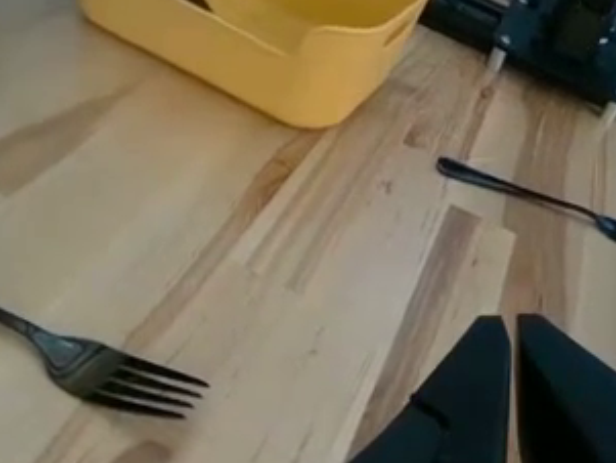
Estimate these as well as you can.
the spot at [27, 5] or the spot at [3, 101] nearer camera ... the spot at [3, 101]
spatial distance the spot at [273, 355] to the spot at [451, 408] ... 23cm
line length the spot at [3, 101] to the spot at [500, 50] ... 36cm
nearer the camera, the spot at [273, 355] or the spot at [334, 17] ... the spot at [273, 355]
measured depth of the spot at [604, 177] ... 46cm
spatial distance the spot at [334, 17] to the spot at [27, 5] ... 19cm
the spot at [451, 408] depth value ... 7cm
